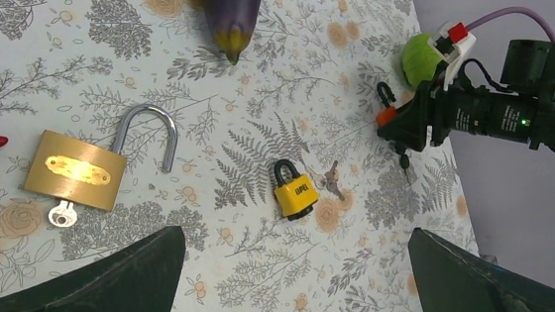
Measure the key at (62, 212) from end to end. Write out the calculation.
True size: about 2.2 cm
Opposite edges: (62, 200), (62, 227)
Size in the image = 227 - 200 = 27 px
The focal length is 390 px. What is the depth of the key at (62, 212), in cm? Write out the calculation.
Depth = focal length * true size / size in the image = 390 * 2.2 / 27 = 31.8 cm
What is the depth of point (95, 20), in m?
0.350
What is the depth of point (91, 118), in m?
0.339
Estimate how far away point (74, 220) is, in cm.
31.5
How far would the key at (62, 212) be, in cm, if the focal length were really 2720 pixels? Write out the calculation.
Depth = focal length * true size / size in the image = 2720 * 2.2 / 27 = 221.6 cm
